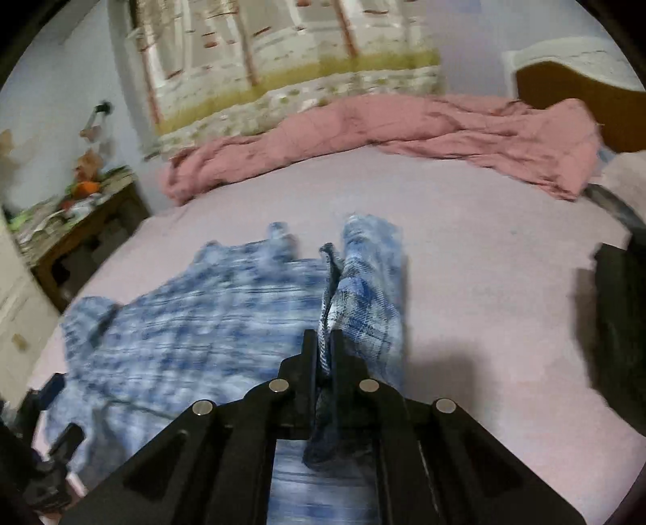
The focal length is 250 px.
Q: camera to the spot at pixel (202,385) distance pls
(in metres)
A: Its depth is about 0.220m.
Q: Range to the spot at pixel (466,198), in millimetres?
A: About 393mm.
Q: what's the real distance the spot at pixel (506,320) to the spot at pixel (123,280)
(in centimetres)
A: About 78.6cm, straight-line.
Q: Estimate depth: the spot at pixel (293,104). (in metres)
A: I'd say 0.919m.
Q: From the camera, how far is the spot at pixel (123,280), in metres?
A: 0.512m.
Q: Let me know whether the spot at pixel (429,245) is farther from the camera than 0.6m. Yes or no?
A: no
